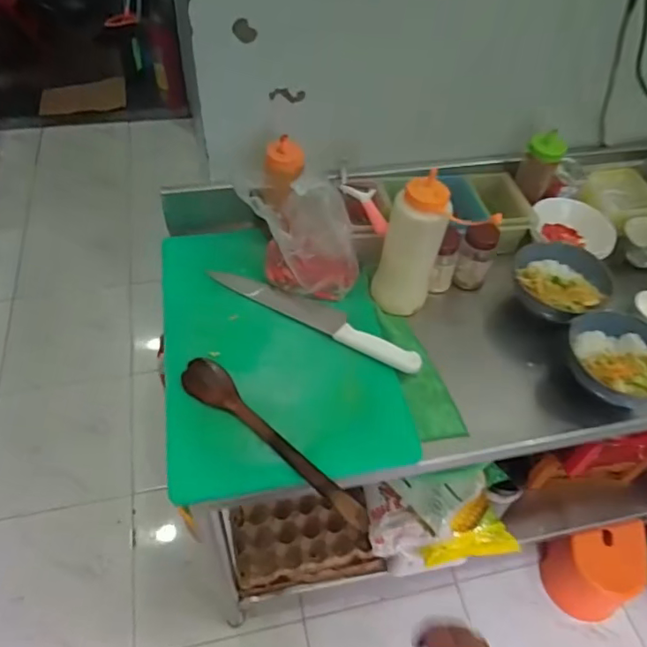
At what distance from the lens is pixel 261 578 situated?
1.008 m

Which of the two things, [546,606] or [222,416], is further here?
[546,606]

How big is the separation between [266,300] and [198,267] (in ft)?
0.421

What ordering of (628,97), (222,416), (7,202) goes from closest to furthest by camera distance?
(222,416) → (628,97) → (7,202)

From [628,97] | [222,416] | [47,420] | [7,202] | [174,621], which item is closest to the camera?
[222,416]

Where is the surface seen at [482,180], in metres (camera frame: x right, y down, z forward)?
(0.291, -0.262, 0.988)

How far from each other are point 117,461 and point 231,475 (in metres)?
0.930

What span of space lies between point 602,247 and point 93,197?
71.10 inches

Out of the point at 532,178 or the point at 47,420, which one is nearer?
the point at 532,178

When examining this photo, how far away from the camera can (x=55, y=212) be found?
1.958 meters

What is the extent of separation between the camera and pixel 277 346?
0.798 m

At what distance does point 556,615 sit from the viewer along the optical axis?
134.1 centimetres

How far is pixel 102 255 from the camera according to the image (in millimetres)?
2083

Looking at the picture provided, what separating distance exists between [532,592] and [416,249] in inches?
41.73

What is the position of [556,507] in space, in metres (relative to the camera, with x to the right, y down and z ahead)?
(0.530, 0.418, 1.235)

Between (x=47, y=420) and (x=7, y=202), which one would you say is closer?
(x=47, y=420)

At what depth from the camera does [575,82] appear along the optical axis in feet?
2.948

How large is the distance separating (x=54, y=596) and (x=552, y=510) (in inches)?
46.81

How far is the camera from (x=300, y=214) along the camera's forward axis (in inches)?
29.45

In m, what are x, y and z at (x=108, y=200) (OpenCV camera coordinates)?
(-0.842, -0.480, 2.097)

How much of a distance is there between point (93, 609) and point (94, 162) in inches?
60.69

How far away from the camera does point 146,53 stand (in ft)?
8.266

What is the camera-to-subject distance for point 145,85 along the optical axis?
2.518 meters
